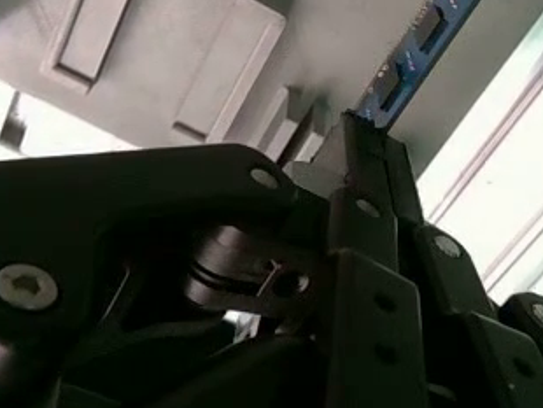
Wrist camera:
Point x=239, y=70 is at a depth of 23.2 centimetres.
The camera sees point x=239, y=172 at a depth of 11.0 centimetres.
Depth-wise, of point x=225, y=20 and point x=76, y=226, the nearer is point x=76, y=226.
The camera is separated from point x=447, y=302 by 10.7 centimetres.
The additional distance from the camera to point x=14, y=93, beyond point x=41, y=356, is 19.1 centimetres.
